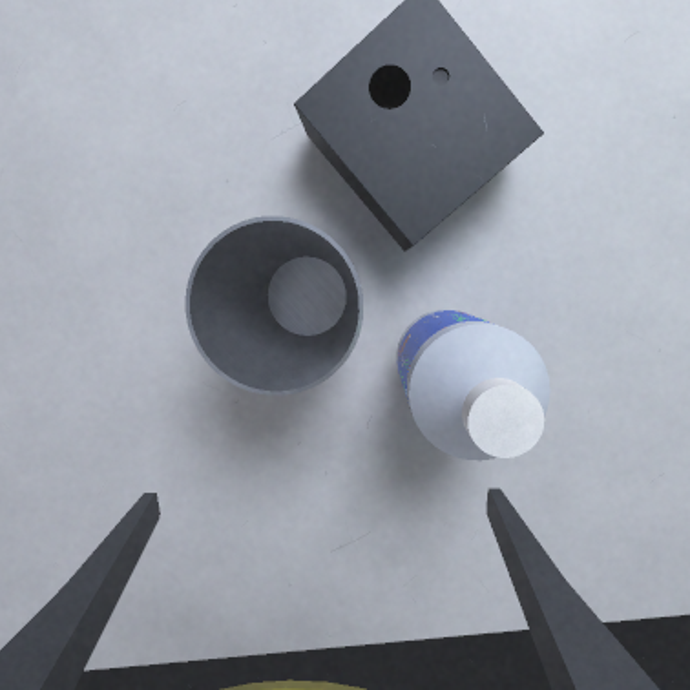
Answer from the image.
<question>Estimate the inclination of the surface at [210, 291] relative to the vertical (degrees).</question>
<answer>2°</answer>
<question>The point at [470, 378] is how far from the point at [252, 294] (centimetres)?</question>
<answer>16.3 cm</answer>
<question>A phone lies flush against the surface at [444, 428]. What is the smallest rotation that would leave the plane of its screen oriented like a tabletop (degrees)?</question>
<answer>56°</answer>
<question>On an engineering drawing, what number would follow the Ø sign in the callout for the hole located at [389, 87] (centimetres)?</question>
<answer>2.3 cm</answer>
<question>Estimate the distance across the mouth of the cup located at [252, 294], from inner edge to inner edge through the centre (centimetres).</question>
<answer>7.7 cm</answer>
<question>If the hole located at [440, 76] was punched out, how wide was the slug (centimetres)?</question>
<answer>0.9 cm</answer>
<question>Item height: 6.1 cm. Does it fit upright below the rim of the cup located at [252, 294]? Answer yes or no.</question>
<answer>yes</answer>
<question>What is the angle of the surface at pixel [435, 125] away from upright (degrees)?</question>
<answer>90°</answer>
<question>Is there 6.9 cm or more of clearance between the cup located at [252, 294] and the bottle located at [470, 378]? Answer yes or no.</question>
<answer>no</answer>
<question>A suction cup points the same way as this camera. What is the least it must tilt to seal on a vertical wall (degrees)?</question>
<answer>82°</answer>
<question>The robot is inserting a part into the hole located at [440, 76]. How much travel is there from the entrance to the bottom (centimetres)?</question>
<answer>0.3 cm</answer>
